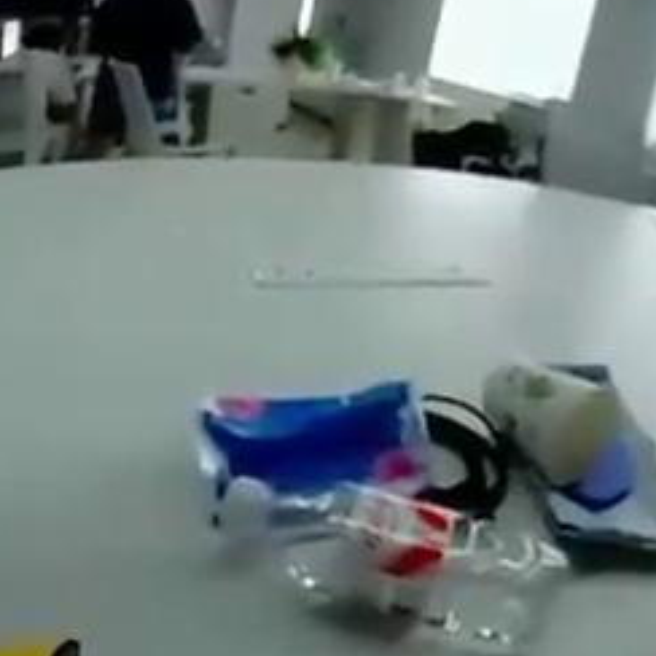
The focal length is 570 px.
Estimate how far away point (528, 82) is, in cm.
325.7
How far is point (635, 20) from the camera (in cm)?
236.1
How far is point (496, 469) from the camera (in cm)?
39.2
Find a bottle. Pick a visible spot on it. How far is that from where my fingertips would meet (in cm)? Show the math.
Where the fingertips would meet: at (362, 622), depth ≈ 12.4 cm
Bottle: at (364, 547), depth ≈ 26.1 cm
Ahead = object depth - fingertip depth = 26.1 - 12.4 = 13.7 cm
Right of the fingertips ≈ -0.2 cm
Down from the fingertips ≈ 1.7 cm
Distance = √(ahead² + right² + down²) = √(13.7² + (-0.2)² + 1.7²) = 13.8 cm
